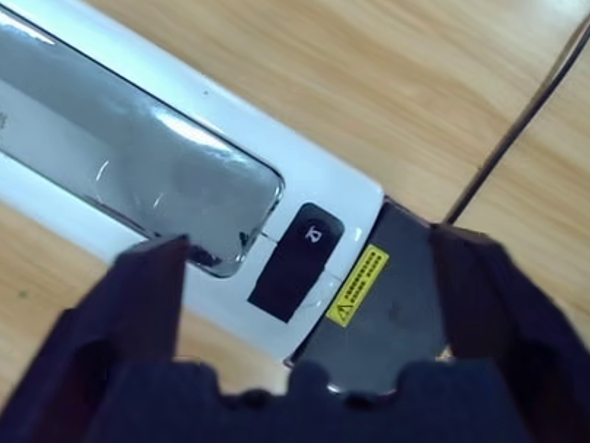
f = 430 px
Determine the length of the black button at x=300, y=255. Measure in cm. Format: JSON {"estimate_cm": 4.8}
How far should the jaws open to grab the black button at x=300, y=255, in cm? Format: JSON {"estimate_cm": 2.1}
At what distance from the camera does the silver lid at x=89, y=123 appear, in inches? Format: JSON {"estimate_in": 6.7}
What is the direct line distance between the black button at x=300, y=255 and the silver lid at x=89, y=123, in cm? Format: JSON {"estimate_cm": 9.8}
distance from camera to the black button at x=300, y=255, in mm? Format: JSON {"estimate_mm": 174}
